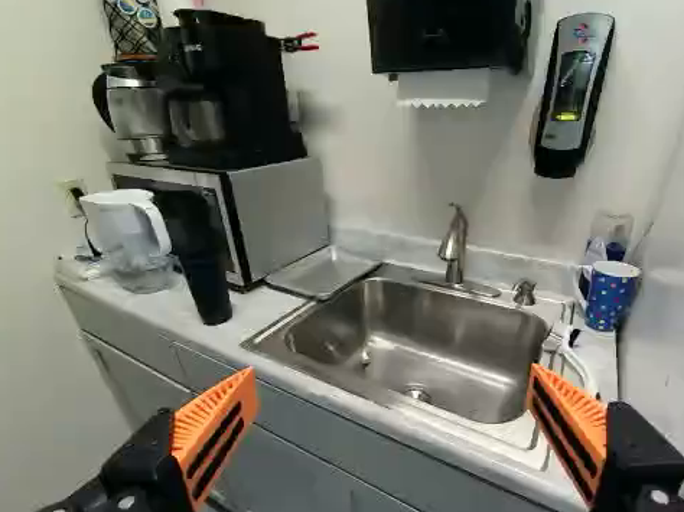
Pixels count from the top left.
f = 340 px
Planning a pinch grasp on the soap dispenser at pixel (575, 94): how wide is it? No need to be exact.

Looks like 0.11 metres.

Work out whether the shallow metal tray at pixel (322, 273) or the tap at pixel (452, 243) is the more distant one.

I'd go with the shallow metal tray.

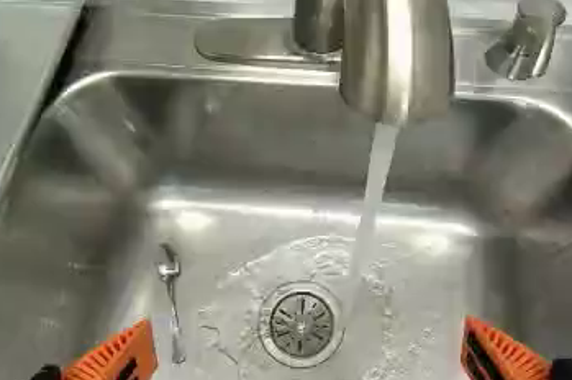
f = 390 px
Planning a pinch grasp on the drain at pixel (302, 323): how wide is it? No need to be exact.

Looks like 0.10 metres.

